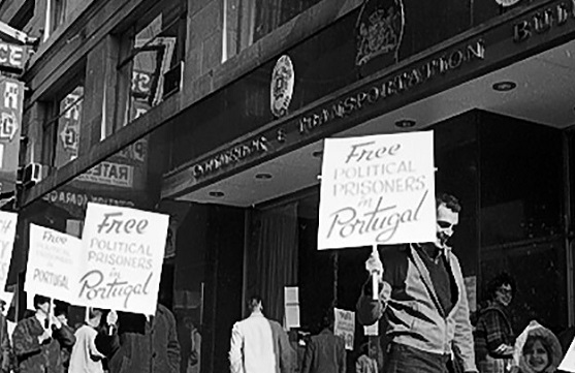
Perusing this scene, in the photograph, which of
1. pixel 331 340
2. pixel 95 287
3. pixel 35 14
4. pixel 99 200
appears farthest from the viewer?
pixel 35 14

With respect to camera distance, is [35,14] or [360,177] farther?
[35,14]

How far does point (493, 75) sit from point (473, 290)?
1.95 metres

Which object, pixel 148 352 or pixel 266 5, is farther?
pixel 266 5

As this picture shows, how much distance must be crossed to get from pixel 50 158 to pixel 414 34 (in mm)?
14411

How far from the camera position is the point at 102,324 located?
7566 mm

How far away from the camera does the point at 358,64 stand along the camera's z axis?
921 centimetres

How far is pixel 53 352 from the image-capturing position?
33.6 feet

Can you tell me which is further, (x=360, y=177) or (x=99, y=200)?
(x=99, y=200)

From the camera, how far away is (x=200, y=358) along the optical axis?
529 inches

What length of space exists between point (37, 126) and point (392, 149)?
17640 mm

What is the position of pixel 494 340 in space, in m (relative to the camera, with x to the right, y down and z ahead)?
(1.67, 1.24, 7.32)

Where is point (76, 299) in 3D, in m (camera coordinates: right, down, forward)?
(-1.68, 0.90, 7.39)

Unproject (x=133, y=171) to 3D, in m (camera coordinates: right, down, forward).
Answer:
(-2.43, -0.24, 14.67)

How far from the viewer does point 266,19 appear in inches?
490

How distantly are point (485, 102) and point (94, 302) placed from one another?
3941mm

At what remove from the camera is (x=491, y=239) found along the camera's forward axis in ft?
27.8

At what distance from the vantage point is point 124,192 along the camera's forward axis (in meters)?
14.8

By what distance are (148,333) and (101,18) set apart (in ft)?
36.6

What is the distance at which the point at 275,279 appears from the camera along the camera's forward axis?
13158mm

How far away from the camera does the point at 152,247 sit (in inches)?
297

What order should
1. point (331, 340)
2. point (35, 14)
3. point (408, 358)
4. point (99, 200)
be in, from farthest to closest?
point (35, 14), point (99, 200), point (331, 340), point (408, 358)

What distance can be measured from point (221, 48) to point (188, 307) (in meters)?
3.92
